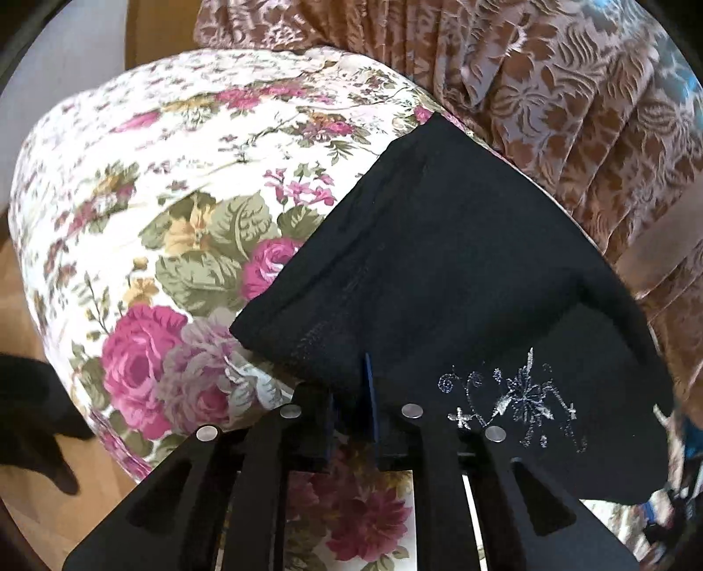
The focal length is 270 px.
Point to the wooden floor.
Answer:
(27, 352)

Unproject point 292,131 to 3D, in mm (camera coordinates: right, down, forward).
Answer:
(-60, -164, 234)

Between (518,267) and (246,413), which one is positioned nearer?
(246,413)

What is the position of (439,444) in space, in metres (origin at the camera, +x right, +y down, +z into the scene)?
(0.024, 0.041, 0.063)

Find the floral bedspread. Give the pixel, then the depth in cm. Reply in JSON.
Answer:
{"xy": [176, 176], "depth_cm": 15.4}

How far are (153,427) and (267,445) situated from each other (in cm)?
7.5

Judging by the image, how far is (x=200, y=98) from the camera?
0.222 m

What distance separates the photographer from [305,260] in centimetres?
15.5

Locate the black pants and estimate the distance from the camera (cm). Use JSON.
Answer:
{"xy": [448, 272], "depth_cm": 18.2}

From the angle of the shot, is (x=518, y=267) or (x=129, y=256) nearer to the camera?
(x=129, y=256)

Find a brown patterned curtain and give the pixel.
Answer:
[571,88]

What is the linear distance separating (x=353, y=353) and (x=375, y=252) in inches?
2.77

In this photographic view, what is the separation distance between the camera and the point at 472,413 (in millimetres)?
138

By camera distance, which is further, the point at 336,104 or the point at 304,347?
the point at 336,104

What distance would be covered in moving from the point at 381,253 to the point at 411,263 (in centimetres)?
2.2

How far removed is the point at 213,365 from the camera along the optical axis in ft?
0.370

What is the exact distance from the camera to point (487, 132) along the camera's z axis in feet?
1.297

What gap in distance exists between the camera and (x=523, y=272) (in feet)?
0.664

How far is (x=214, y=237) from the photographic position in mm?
143

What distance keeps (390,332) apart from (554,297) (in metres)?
0.176

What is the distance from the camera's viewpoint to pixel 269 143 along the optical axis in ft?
0.701
